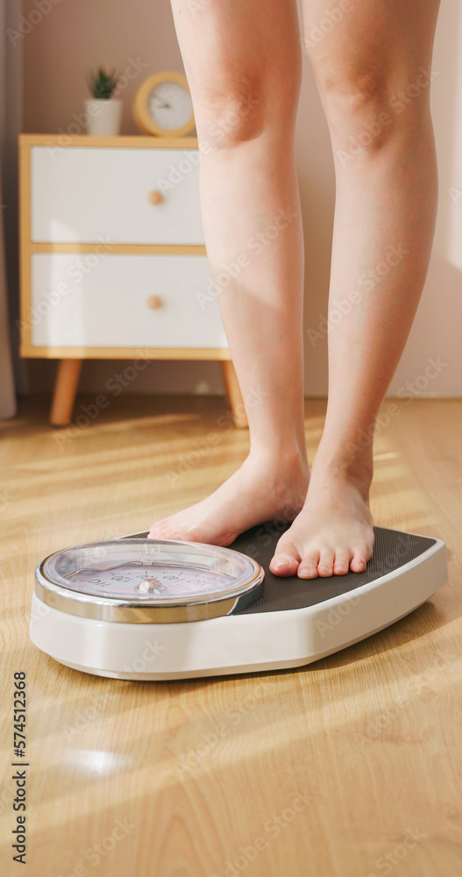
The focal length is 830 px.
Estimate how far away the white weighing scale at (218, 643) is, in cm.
75.6
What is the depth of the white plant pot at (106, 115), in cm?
198.4
